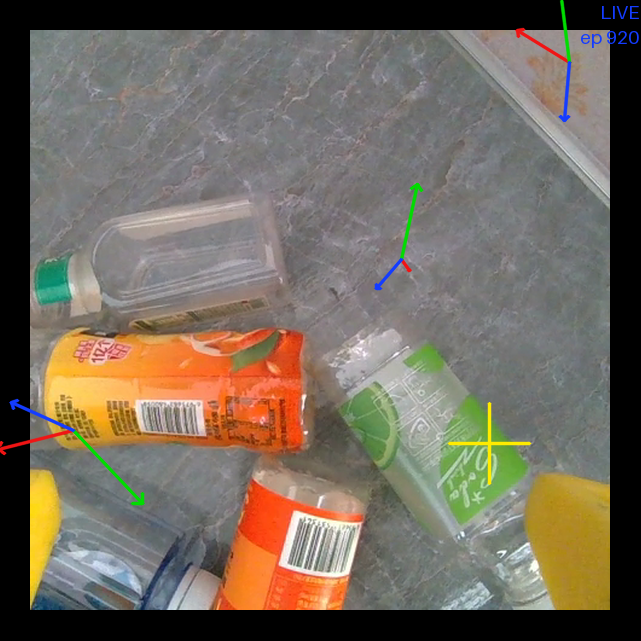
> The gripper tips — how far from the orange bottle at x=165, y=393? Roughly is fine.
0.14 m
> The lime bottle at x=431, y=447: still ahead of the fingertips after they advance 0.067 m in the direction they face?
yes
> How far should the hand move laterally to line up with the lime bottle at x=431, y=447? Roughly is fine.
right by 0.06 m
